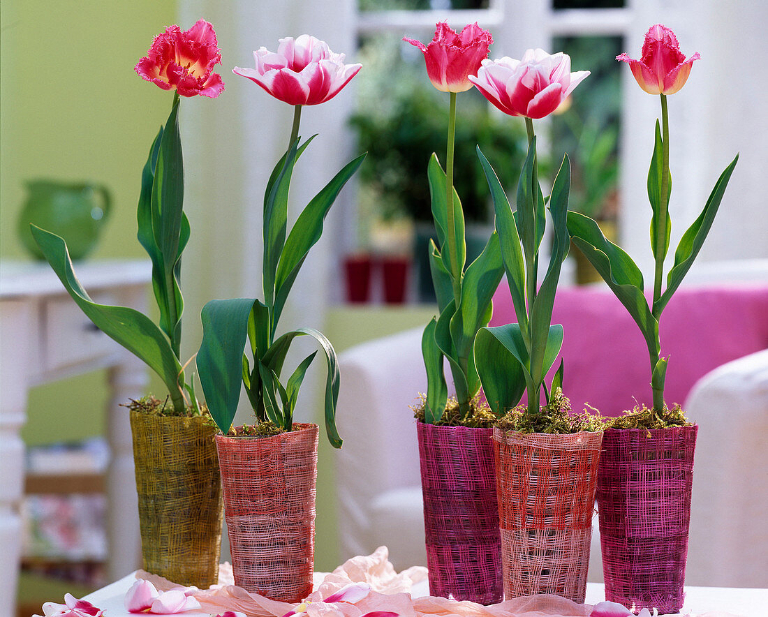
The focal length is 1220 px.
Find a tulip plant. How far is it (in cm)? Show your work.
Location: (279, 262)
Edges: (258, 418), (310, 38)
Span in the image = sqrt((310 - 258)^2 + (418 - 38)^2) = 384 px
Physical span: about 30.2 cm
Distance from the camera = focal length * physical span / span in the image = 1220 * 30.2 / 384 = 95.9 cm
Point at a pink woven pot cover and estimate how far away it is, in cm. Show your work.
Location: (461, 513)
Edges: (450, 426), (471, 600)
Span in the image = sqrt((471 - 450)^2 + (600 - 426)^2) = 175 px
Physical span: about 13.6 cm
Distance from the camera = focal length * physical span / span in the image = 1220 * 13.6 / 175 = 94.8 cm
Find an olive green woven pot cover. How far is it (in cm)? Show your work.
Location: (178, 498)
Edges: (167, 418), (189, 584)
Span in the image = sqrt((189 - 167)^2 + (584 - 418)^2) = 167 px
Physical span: about 13.6 cm
Distance from the camera = focal length * physical span / span in the image = 1220 * 13.6 / 167 = 99.4 cm
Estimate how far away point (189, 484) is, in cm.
98.9
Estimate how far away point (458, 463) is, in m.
0.946
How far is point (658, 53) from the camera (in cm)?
91.0
